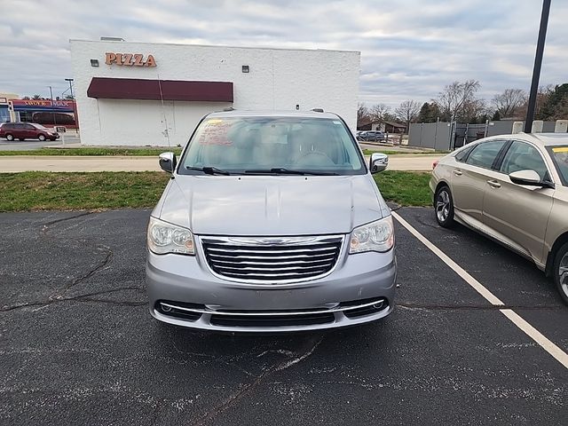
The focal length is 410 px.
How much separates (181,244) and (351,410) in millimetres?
1496

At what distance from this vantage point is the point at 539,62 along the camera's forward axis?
326 inches

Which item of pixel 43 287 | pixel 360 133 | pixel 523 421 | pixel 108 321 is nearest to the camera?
pixel 523 421

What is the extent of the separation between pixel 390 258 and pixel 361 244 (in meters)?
0.24

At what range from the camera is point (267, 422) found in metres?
2.33

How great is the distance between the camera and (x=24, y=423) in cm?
229

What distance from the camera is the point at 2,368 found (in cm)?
279

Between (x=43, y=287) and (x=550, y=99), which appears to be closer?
(x=43, y=287)

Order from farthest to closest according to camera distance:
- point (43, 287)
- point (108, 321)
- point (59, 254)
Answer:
point (59, 254)
point (43, 287)
point (108, 321)

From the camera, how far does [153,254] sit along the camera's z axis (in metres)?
2.81

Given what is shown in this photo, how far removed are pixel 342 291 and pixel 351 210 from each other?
2.03ft

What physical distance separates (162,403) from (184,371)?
1.06ft

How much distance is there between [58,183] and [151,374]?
897 centimetres

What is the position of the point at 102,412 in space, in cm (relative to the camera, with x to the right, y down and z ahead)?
(-107, 118, 239)

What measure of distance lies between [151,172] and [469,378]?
1096 cm

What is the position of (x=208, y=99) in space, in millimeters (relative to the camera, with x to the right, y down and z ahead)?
(-4800, -7159, 25641)

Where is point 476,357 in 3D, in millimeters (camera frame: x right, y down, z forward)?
(1406, 1056, 2967)

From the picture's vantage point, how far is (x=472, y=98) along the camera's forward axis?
237 ft

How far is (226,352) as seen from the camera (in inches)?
118

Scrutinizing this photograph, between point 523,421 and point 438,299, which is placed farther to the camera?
point 438,299

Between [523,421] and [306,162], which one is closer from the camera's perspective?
[523,421]

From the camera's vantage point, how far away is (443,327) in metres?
3.39

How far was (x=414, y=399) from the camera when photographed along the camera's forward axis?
2.52 meters
